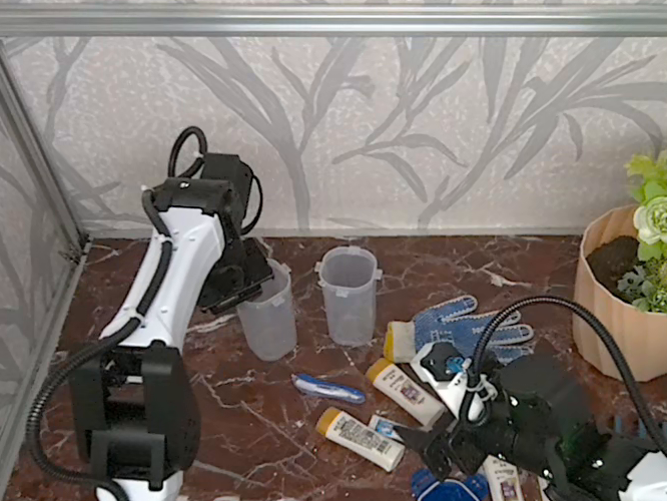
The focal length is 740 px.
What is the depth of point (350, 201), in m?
1.228
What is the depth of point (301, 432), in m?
1.001
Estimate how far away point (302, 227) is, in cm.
127.1
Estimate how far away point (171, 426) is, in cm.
62.7
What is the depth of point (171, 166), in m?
0.956
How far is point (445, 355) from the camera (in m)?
0.723
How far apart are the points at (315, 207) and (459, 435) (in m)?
0.602
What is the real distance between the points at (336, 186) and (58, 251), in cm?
48.5
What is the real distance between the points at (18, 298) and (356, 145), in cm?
56.2
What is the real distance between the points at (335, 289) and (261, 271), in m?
0.104
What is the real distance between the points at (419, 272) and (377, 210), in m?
0.136
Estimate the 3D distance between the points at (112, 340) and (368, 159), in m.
0.620
